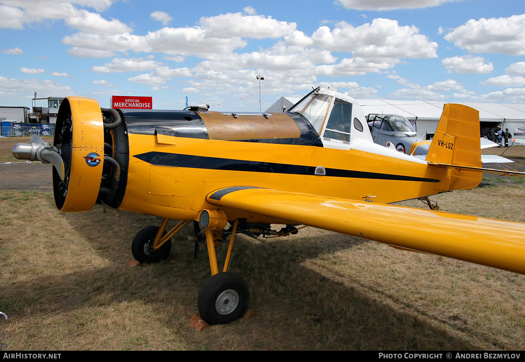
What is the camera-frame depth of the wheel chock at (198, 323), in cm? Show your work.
Opposite edges: (193, 314), (206, 328)
Real size across the line of sight ~ 20.2 cm
Apparent size = sqrt((206 - 193)**2 + (328 - 314)**2) = 19 px
Focal length ~ 340 px
Depth = focal length * real size / apparent size = 340 * 20.2 / 19 = 361.5 cm
